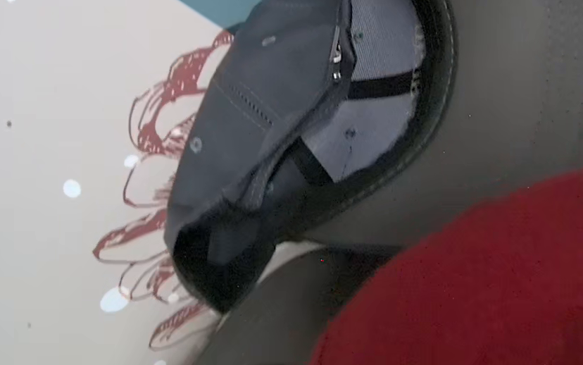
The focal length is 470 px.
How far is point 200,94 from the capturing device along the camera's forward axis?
1.058 ft

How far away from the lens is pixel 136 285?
354 mm

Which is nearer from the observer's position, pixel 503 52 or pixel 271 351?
pixel 503 52

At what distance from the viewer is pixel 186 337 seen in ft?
1.28

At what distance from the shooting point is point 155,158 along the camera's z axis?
32.6 cm

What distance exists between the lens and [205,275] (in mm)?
238

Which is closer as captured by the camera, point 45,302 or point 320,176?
point 320,176

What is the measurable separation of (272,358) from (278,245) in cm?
6.9

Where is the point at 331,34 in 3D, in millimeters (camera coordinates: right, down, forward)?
(24, -80, 268)

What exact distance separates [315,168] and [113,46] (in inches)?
5.51

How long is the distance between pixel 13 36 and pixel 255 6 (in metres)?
0.14

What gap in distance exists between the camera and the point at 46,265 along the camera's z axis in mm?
319

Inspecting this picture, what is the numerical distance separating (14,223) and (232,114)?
14.7cm

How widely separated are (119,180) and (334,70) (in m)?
0.16

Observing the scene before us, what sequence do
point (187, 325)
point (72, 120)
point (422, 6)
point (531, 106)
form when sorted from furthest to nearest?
1. point (187, 325)
2. point (72, 120)
3. point (422, 6)
4. point (531, 106)

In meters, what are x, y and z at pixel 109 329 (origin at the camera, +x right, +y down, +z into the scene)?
(-0.129, 0.097, 0.358)

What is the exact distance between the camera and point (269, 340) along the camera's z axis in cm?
26.6

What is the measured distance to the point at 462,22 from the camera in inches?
8.50

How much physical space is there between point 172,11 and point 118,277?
0.17 metres

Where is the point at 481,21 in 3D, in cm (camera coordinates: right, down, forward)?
(8.9, -7.0, 21.1)

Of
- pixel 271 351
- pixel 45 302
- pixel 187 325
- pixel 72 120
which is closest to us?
pixel 271 351

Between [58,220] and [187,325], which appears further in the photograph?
[187,325]

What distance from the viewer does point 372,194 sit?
215 millimetres
